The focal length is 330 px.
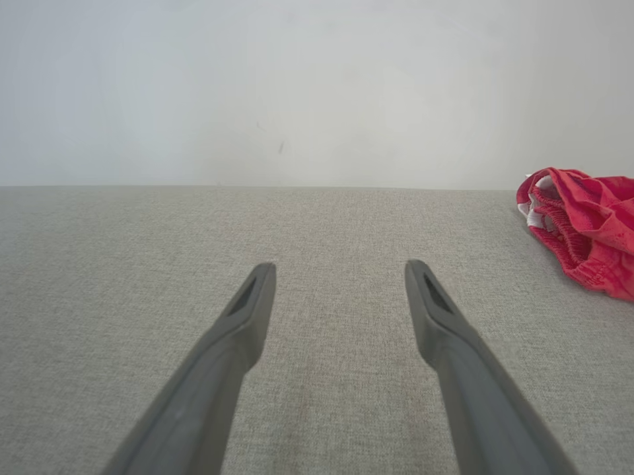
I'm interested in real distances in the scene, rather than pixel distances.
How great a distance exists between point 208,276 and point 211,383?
177 millimetres

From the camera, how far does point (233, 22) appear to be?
460 millimetres

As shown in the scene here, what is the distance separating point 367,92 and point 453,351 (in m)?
0.463

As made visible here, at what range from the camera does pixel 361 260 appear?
0.243 meters

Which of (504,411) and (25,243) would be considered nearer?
(504,411)

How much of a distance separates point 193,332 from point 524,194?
298 mm

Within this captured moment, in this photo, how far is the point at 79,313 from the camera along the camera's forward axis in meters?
0.216

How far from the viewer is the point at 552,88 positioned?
42.1 centimetres

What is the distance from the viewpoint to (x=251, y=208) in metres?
0.338

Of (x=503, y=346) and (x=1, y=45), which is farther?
(x=1, y=45)

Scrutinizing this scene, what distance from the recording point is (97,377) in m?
0.176

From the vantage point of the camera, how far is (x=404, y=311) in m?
0.197

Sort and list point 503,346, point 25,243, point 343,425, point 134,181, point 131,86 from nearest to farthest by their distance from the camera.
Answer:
point 343,425
point 503,346
point 25,243
point 131,86
point 134,181

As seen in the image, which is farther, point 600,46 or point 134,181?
point 134,181

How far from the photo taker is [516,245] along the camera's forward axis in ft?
0.825

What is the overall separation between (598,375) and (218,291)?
23.3cm

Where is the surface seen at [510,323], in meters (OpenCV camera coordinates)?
(0.119, 0.053, 0.183)

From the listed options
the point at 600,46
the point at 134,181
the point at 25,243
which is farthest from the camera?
the point at 134,181

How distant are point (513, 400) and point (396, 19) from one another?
0.484 meters

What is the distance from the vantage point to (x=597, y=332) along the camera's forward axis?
17.2cm

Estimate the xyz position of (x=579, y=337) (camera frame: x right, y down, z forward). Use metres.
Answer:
(0.157, 0.059, 0.171)

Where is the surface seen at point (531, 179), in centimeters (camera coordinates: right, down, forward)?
(19.2, -5.3, 27.2)

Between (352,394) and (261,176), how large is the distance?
458 mm
